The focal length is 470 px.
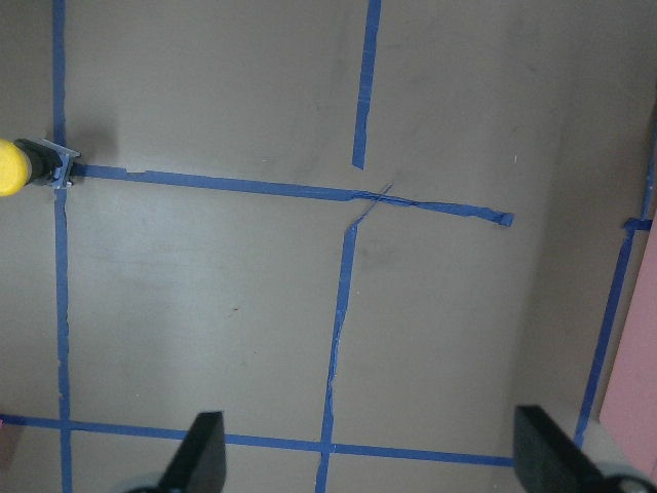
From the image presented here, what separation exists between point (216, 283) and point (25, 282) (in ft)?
0.55

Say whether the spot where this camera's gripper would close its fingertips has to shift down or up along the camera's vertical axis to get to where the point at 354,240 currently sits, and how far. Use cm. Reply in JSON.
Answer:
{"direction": "up", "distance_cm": 6.2}

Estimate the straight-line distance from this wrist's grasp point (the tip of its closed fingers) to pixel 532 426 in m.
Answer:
0.05

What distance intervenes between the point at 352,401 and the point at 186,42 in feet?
1.12

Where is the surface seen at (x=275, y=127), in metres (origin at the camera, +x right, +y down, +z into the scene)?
(-0.048, -0.094, 0.387)

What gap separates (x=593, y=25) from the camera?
371mm

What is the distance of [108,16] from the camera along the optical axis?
368 millimetres

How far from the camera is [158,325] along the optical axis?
16.75 inches

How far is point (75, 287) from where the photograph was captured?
0.42m

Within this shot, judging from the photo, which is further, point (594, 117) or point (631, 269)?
point (631, 269)

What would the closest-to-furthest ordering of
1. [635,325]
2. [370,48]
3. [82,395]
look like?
[370,48] < [635,325] < [82,395]

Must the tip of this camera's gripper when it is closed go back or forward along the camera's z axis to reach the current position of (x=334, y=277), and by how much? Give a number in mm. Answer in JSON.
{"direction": "forward", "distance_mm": 257}

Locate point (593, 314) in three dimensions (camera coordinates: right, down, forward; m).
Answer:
(0.232, 0.064, 0.425)

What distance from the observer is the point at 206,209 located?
0.40 m

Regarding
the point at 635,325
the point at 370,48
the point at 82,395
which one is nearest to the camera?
the point at 370,48

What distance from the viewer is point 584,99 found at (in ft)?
1.26

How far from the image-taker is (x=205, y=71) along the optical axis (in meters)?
0.38

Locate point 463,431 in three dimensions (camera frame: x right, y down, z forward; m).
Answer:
(0.122, 0.179, 0.450)

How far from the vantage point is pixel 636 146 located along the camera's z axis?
39.2 cm

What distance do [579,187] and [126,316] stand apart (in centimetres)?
40.9

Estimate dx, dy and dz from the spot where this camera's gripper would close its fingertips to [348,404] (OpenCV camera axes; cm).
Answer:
(0.2, 9.0, 28.4)

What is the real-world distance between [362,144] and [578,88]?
17.9 cm

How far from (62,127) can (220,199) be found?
14.0cm

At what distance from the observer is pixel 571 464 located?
0.11m

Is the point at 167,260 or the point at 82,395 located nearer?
the point at 167,260

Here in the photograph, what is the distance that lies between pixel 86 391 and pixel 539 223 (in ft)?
1.43

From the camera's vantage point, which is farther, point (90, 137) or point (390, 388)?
point (390, 388)
